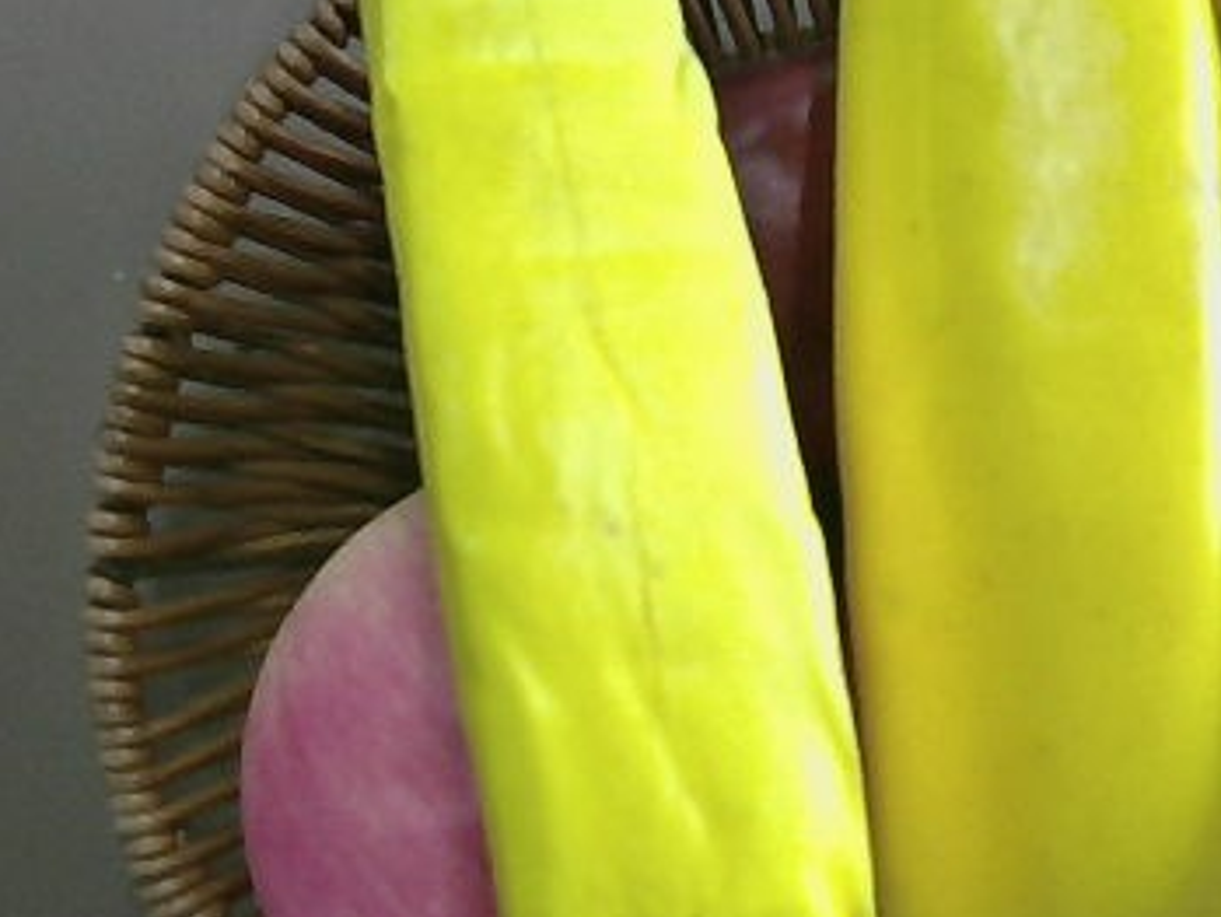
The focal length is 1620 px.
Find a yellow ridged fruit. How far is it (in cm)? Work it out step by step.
Location: (634, 575)
Endpoints: (426, 473), (789, 414)
Span in the image = √((789 - 426)² + (473 - 414)²) = 368 px
Actual span ≈ 3.4 cm
Depth = focal length × actual span / span in the image = 1620 × 3.4 / 368 = 15.0 cm
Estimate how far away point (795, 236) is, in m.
0.18
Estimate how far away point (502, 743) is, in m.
0.14
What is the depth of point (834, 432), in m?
0.17
